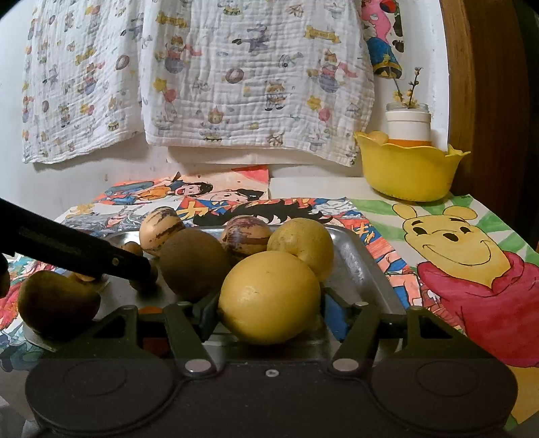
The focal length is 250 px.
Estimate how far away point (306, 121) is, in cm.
45.1
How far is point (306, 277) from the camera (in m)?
0.130
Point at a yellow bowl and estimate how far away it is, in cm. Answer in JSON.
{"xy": [420, 174], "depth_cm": 32.8}
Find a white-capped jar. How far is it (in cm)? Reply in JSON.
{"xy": [408, 125], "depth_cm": 33.6}
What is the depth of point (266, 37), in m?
0.382
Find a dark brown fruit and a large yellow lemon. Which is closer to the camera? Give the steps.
Dark brown fruit: at (193, 260), depth ≈ 17.5 cm
Large yellow lemon: at (270, 294), depth ≈ 11.8 cm
Comparison: 11.8 < 17.5
Closer to the camera: large yellow lemon
